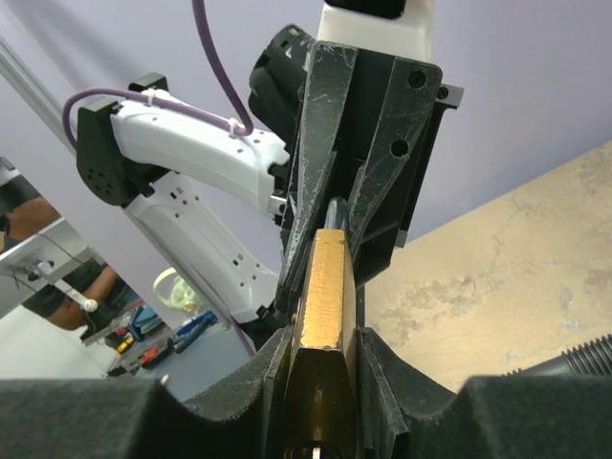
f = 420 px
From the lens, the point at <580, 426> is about 0.03 m away.
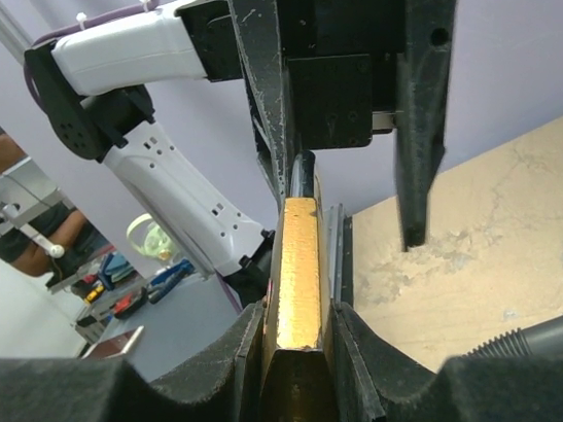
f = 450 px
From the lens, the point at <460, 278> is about 0.53 m away.
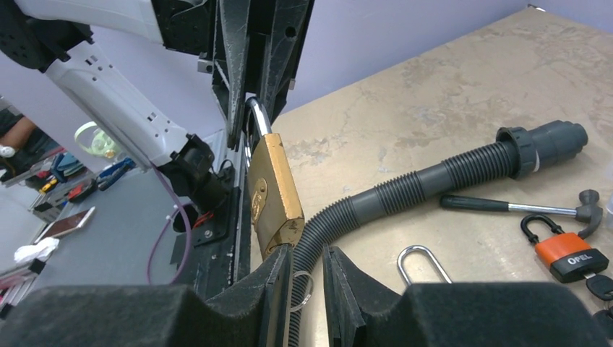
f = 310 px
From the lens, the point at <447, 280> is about 0.36 m away.
